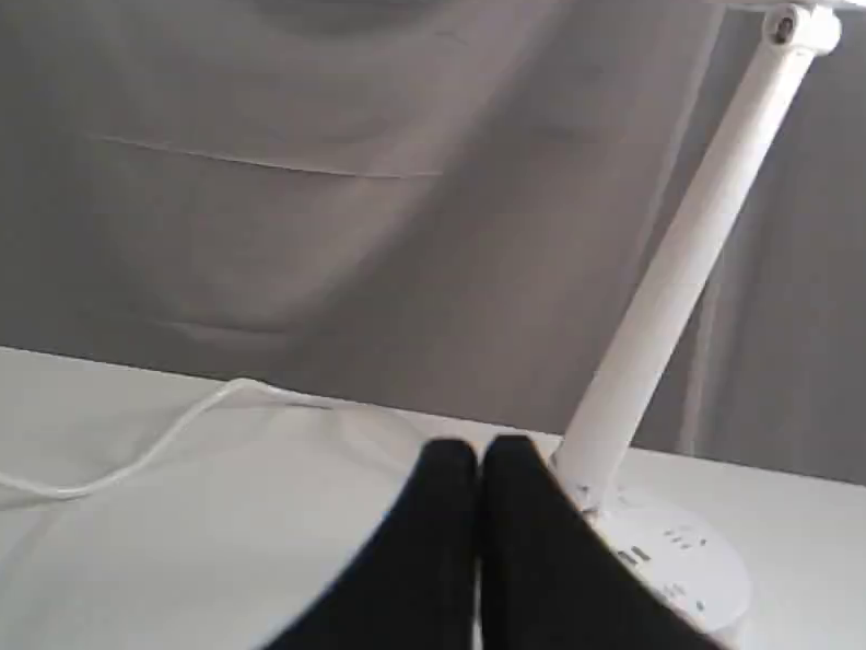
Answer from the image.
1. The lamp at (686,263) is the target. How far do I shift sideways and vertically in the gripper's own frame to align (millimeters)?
It's 108 millimeters to the right and 90 millimeters down in the gripper's frame.
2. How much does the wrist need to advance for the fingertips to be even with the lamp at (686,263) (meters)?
Close to 0.343 meters.
